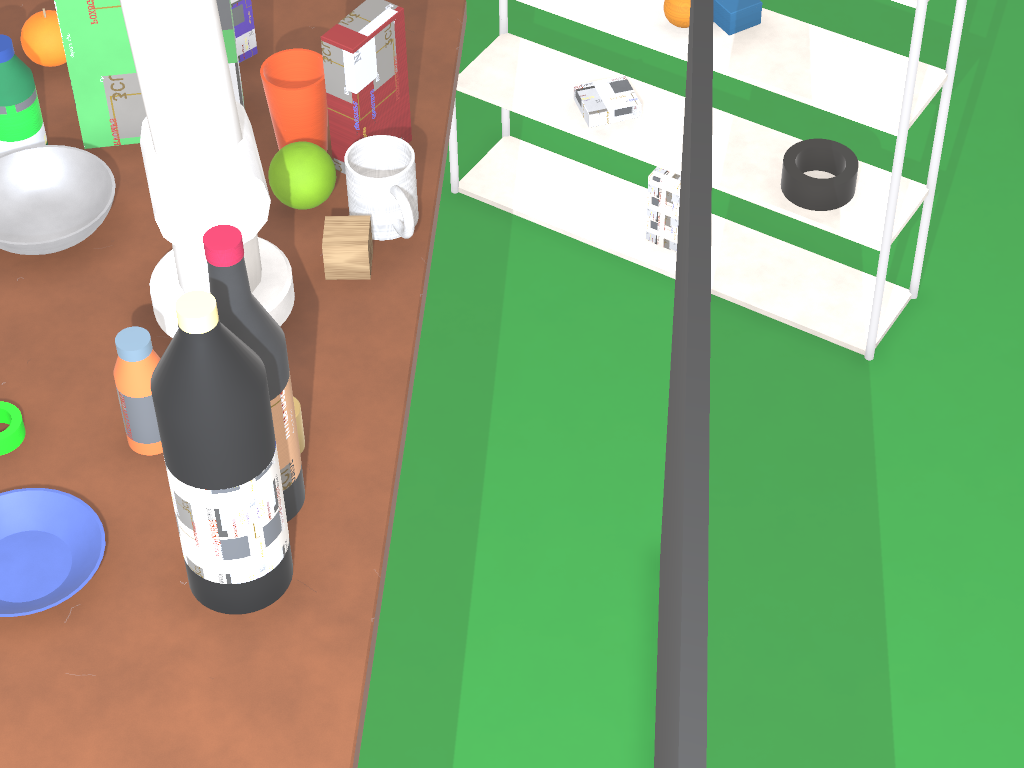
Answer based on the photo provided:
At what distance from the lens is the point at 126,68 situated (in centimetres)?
210.6

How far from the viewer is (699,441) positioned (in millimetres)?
1721

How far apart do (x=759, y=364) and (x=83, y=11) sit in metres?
1.498

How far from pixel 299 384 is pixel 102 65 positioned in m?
0.418

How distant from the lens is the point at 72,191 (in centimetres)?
210.8

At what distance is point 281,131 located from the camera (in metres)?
2.108

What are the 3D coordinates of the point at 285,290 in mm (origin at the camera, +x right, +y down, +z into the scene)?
(-211, -87, 1968)

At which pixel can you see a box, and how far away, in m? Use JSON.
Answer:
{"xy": [366, 77], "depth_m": 2.048}

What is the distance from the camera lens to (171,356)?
1575mm

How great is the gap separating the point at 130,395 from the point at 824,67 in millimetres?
1549

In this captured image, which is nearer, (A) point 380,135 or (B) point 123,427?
(B) point 123,427

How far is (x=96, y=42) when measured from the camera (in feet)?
6.820

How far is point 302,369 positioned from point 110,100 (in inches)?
15.50

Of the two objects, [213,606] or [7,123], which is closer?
[213,606]

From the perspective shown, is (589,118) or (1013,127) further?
(1013,127)

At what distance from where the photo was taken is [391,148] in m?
2.063

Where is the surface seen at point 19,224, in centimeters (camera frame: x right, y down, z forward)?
(-48.6, -15.7, 208.3)

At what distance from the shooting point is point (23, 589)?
1760 millimetres

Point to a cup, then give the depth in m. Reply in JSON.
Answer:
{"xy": [296, 96], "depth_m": 2.064}
